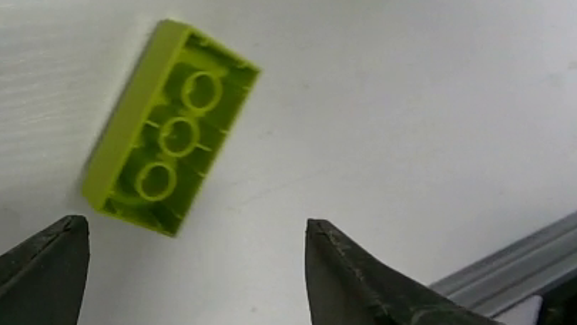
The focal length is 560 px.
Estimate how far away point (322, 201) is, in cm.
25.1
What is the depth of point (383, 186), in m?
0.27
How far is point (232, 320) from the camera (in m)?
0.25
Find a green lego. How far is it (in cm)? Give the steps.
Position in the image: (188, 87)
Edge pixels: (123, 217), (212, 41)
Span in pixels = sqrt((212 - 123)**2 + (217 - 41)**2) = 197 px
Real span ~ 6.2 cm
Distance = focal length * real span / span in pixels = 560 * 6.2 / 197 = 17.6 cm
